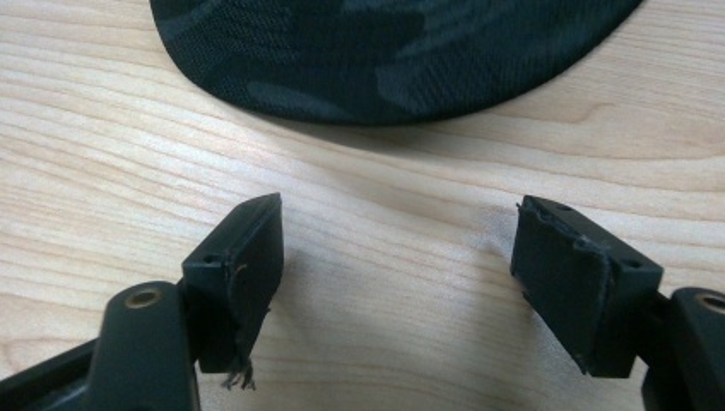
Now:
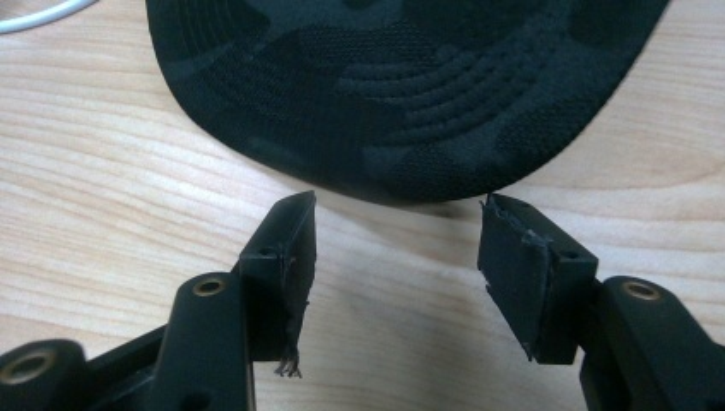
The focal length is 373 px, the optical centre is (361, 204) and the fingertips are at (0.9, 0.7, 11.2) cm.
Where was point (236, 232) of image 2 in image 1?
[241, 196]
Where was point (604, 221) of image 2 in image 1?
[640, 192]
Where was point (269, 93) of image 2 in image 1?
[269, 32]
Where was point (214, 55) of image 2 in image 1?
[211, 4]
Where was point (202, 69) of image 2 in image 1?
[199, 22]
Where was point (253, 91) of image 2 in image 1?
[253, 34]
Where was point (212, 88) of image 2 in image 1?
[210, 40]
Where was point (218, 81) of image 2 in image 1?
[215, 31]
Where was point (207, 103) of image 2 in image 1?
[203, 57]
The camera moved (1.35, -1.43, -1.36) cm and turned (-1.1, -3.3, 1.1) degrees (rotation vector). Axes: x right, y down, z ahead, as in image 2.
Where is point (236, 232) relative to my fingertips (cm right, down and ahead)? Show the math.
Same point in image 1: (241, 196)
Lens distortion: small
Without the rotation = (241, 196) rotated by (1.1, 3.3, -1.1) degrees = (264, 191)
Disparity in y = 191 − 232 = -41 px
Pixels from centre = 191 − 204 = -13 px
Depth = (focal length × move down − pixels from centre × move ahead) / disparity = (373 × (-1.43) − (-13) × (-1.36)) / (-41) = (-533.39 − 17.68) / (-41) = -551.07 / (-41) = 13.4 cm
Right of the camera = (x − centre x) × depth / focal length = (236 − 361) × 13.4 / 373 = -4.5 cm
Down from the camera = (y − centre y) × depth / focal length = (232 − 204) × 13.4 / 373 = 1.0 cm
From the fingertips = (right, down, depth) − fingertips = (-4.5, 1.0, 13.4) − (0.9, 0.7, 11.2) = (-5.4, 0.3, 2.2) cm
Between the fingers? no
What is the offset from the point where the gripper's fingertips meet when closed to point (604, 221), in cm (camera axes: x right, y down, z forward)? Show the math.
Same point in image 1: (640, 192)
Lens distortion: small
Without the rotation = (640, 192) rotated by (1.1, 3.3, -1.1) degrees = (675, 178)
Disparity in x = 675 − 604 = 71 px
Pixels from centre = 675 − 361 = 314 px
Depth = (focal length × move right − pixels from centre × move ahead) / disparity = (373 × 1.35 − 314 × (-1.36)) / 71 = (503.55 − (-427.04)) / 71 = 930.59 / 71 = 13.1 cm
Right of the camera = (x − centre x) × depth / focal length = (604 − 361) × 13.1 / 373 = 8.5 cm
Down from the camera = (y − centre y) × depth / focal length = (221 − 204) × 13.1 / 373 = 0.6 cm
From the fingertips = (right, down, depth) − fingertips = (8.5, 0.6, 13.1) − (0.9, 0.7, 11.2) = (7.6, -0.1, 1.9) cm
Between the fingers? no
